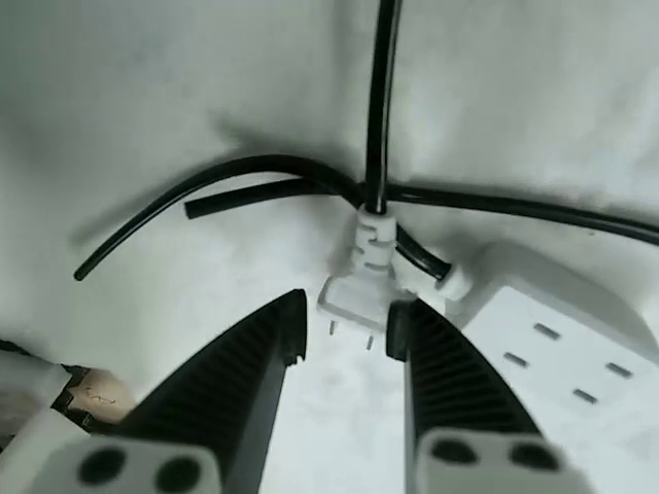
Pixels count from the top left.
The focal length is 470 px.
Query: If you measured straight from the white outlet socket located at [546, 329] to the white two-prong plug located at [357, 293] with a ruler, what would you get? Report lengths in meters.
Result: 0.049
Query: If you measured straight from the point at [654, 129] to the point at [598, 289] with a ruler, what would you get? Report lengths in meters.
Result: 0.046
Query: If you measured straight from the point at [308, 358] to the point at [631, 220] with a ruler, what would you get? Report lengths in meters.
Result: 0.104
